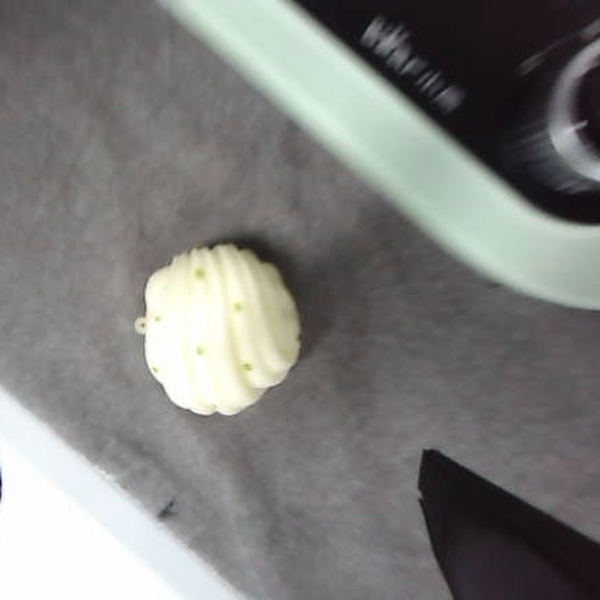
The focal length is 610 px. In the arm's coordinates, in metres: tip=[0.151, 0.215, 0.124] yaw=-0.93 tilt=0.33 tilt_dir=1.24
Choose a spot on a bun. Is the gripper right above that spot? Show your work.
Bun: pixel (222, 329)
Going straight down, the gripper lands at: (256, 393)
Gap right in the image ~ -0.010 m
Gap up in the image ~ 0.021 m
Image right, in the arm's axes = (cos(yaw), sin(yaw)) = (cos(-0.93), sin(-0.93)) = (0.598, -0.802)
Image up, in the arm's axes = (-sin(yaw), cos(yaw)) = (0.802, 0.598)
Move = gap right * image right + gap up * image up = -0.010 * (0.598, -0.802) + 0.021 * (0.802, 0.598) = (0.011, 0.021) m
Goal = tip + move = (0.151, 0.215) + (0.011, 0.021) = (0.162, 0.236) m
Distance to move = sqrt(0.011**2 + 0.021**2) = 0.024 m
Lined up (within 0.02 m)? 0.024 >= 0.02, so no
